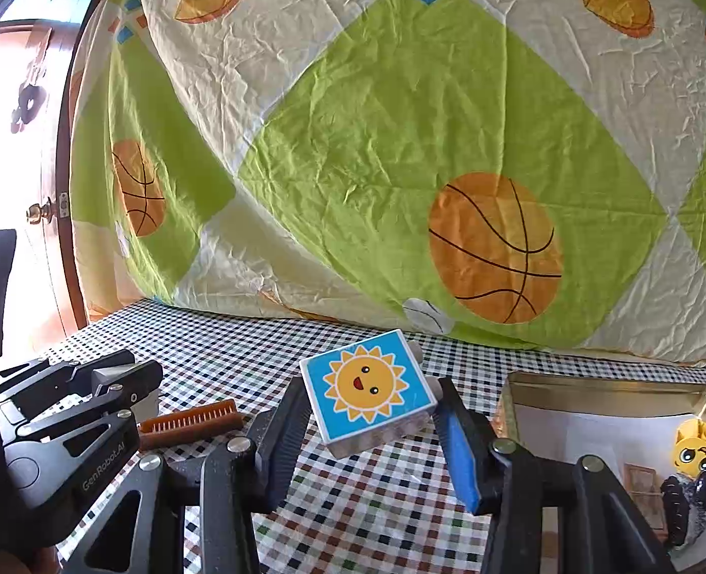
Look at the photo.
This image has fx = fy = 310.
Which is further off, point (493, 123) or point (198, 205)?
That's point (198, 205).

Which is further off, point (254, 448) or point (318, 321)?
That's point (318, 321).

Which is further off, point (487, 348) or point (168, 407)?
That's point (487, 348).

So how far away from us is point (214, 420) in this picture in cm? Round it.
Roughly 21 cm.

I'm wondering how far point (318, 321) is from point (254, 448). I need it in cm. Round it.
Around 35 cm.

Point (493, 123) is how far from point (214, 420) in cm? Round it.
It's about 37 cm.

